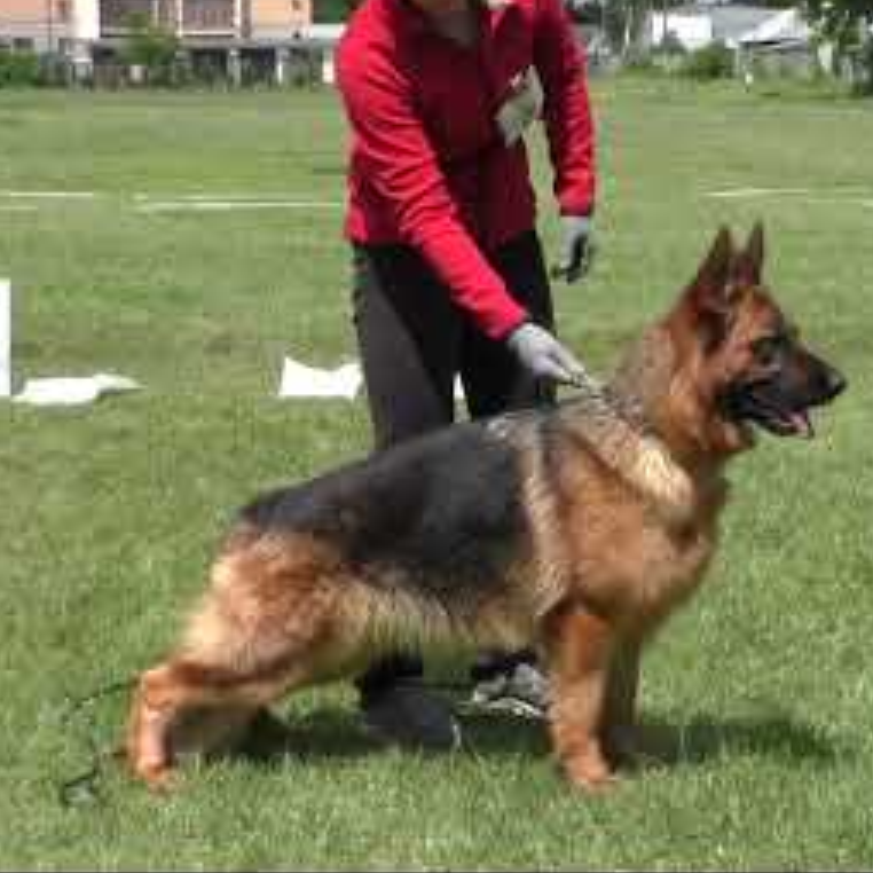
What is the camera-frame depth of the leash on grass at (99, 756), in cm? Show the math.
Edges: (108, 682), (68, 805)
Real span across the view ≈ 38.3 cm
Span in the image = √((108 − 68)² + (805 − 682)²) = 129 px
Focal length ≈ 1840 px
Depth = focal length × real span ÷ span in the image = 1840 × 38.3 ÷ 129 = 546.3 cm
